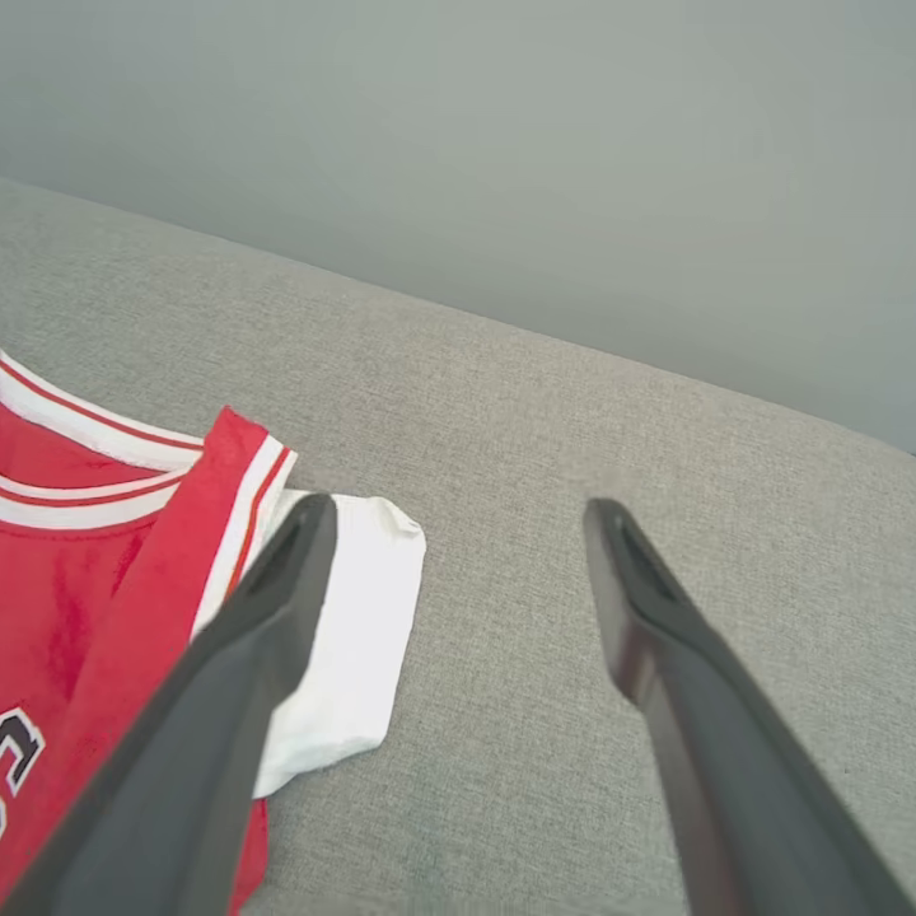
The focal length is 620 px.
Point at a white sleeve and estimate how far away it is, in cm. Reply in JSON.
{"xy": [332, 716], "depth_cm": 23.7}
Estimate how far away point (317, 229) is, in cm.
62.7
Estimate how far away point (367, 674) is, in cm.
25.0
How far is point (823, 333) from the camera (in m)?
0.523
